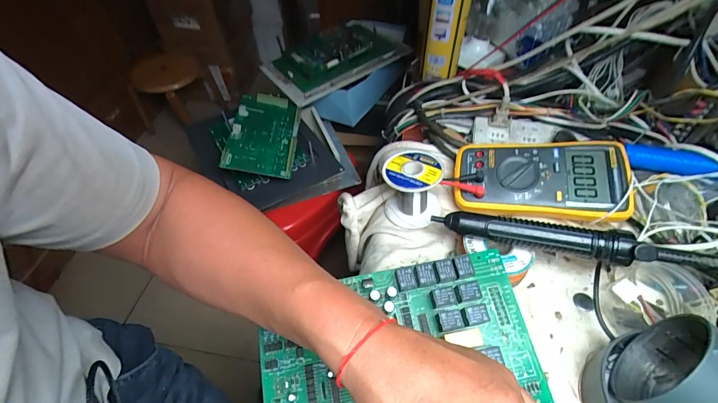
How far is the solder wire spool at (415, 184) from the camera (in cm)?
41.0
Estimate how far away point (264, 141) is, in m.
0.667
